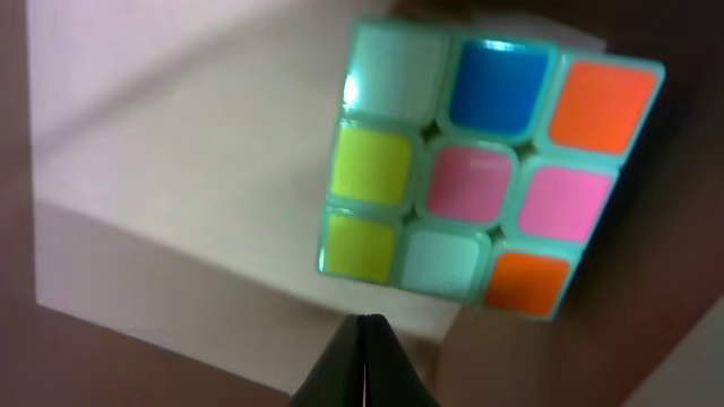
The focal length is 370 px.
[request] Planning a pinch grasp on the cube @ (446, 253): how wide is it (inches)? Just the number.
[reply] 0.7
